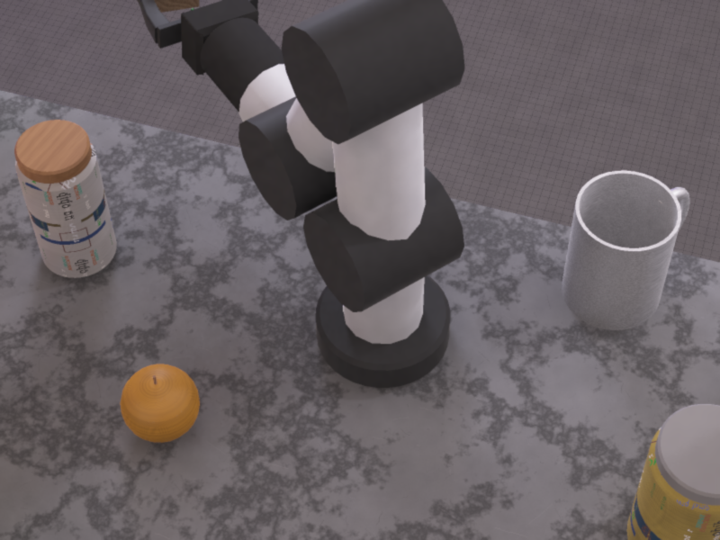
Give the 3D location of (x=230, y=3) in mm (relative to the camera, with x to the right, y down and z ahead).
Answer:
(-115, -237, 1258)

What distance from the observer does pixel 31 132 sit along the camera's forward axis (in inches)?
48.16

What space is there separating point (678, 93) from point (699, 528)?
1818mm

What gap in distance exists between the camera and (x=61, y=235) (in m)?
1.255

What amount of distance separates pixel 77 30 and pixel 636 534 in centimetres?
204.4

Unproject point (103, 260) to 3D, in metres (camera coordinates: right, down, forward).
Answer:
(-0.236, -0.009, 1.304)

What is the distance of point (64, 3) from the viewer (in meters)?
2.915

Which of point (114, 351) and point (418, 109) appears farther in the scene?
point (114, 351)

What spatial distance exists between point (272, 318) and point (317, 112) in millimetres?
307

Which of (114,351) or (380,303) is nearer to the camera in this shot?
(380,303)

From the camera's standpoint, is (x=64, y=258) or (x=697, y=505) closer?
(x=697, y=505)

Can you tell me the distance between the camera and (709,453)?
102.9 centimetres

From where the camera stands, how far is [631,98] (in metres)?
2.732

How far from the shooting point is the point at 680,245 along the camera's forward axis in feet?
8.235

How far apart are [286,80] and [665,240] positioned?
343 millimetres

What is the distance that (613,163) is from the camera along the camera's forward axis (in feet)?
8.629

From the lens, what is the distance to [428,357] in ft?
4.001
